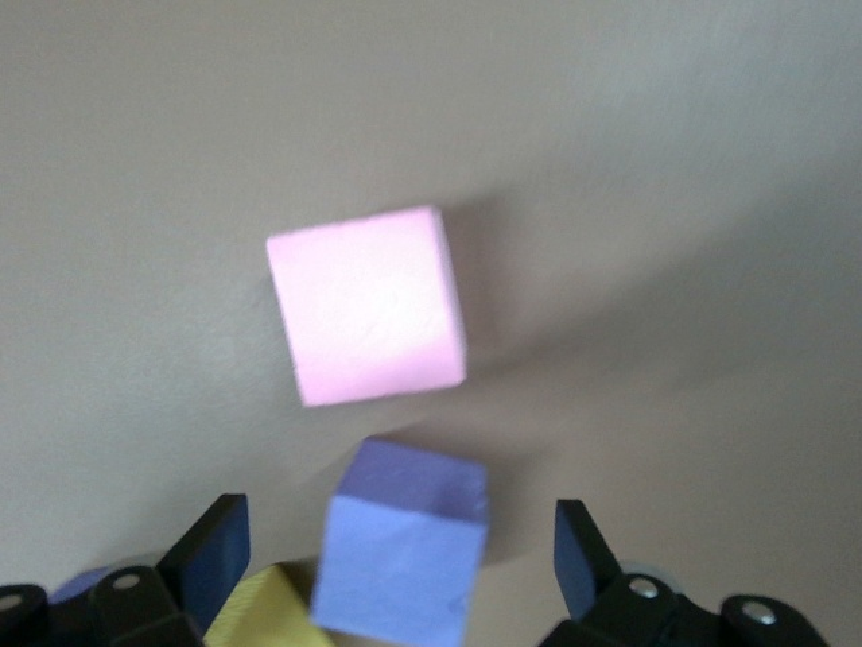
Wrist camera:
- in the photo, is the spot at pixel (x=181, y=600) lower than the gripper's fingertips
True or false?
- True
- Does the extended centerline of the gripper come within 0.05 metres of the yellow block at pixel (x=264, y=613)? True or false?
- False
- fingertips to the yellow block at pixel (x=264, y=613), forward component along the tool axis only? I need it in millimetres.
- 75 millimetres
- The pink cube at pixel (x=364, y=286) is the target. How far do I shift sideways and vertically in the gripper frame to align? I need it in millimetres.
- 14 millimetres to the left and 75 millimetres up
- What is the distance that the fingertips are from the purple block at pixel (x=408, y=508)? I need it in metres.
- 0.035 metres
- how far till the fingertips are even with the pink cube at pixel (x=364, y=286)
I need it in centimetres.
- 2.4 centimetres
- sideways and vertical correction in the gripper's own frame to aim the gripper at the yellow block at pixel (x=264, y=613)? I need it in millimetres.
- 71 millimetres to the left and 80 millimetres down
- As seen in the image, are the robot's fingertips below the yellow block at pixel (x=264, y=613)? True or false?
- False
